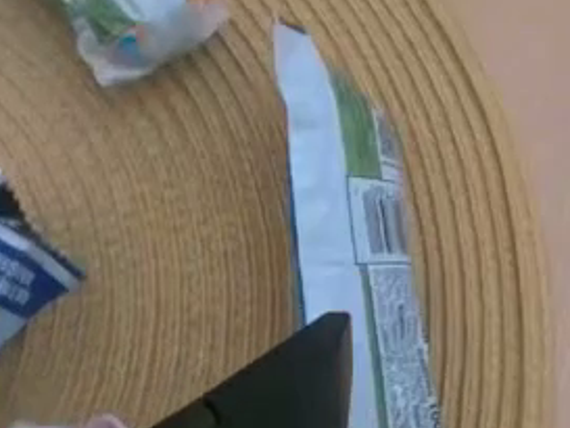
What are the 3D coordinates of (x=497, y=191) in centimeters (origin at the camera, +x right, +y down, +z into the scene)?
(6.1, -0.7, 18.6)

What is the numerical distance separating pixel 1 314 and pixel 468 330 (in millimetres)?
109

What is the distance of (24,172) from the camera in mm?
172

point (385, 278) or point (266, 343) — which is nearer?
point (385, 278)

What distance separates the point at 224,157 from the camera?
179 mm

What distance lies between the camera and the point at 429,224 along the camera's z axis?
0.18 m

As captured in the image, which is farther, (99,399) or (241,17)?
(241,17)

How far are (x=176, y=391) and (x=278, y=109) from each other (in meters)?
0.08

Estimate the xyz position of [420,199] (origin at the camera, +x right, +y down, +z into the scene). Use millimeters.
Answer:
(37, -4, 183)

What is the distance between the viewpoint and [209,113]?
181 mm

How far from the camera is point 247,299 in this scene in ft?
0.56

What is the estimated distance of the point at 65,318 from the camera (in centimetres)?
16.5

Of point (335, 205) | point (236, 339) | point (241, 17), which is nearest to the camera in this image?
point (335, 205)

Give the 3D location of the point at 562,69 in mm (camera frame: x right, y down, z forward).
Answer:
(87, -45, 201)

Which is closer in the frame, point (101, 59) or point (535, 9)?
point (101, 59)

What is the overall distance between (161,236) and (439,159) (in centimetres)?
7.7

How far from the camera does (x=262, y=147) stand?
0.593 feet

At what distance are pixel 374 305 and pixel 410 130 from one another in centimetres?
6.4

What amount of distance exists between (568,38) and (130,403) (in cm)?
16.5

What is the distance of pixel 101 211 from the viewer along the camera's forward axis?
0.564ft

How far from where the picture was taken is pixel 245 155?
17.9cm

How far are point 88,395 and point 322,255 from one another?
0.208 ft

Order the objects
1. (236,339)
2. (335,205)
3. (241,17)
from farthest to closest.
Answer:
1. (241,17)
2. (236,339)
3. (335,205)
